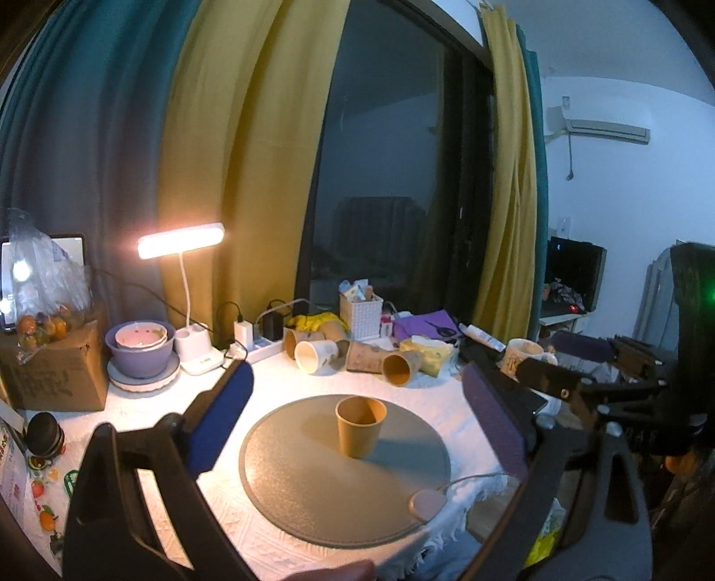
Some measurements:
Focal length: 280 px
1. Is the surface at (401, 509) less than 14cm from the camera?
nope
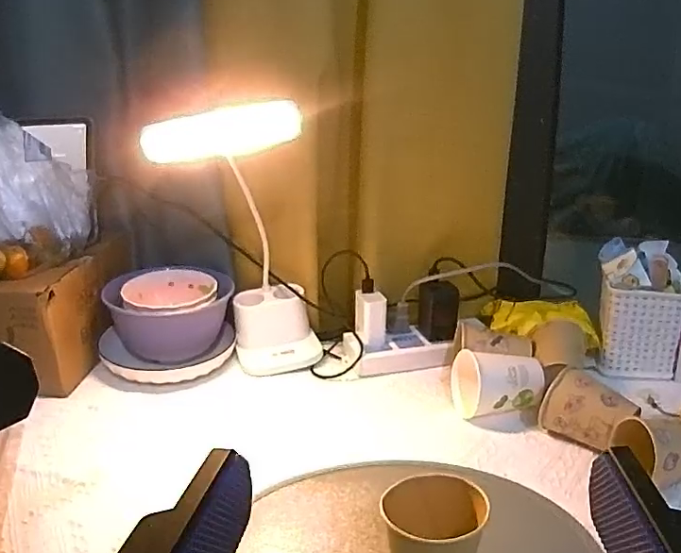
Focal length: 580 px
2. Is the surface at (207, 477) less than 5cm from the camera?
nope
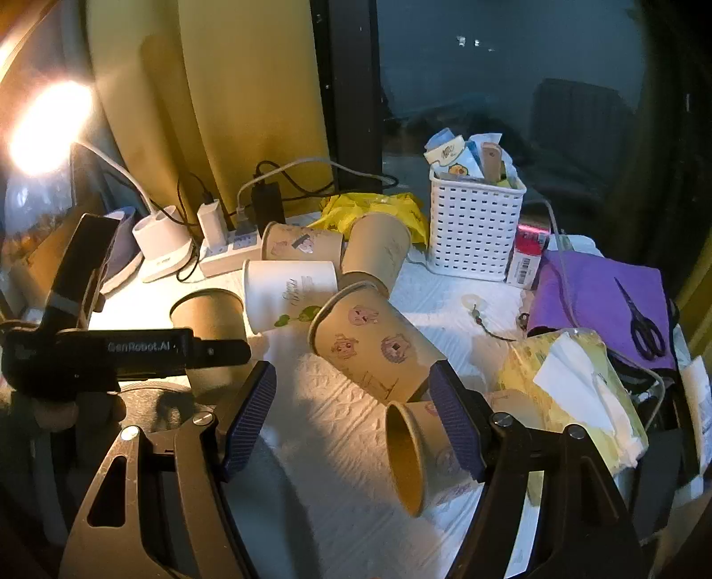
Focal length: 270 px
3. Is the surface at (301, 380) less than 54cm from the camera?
yep
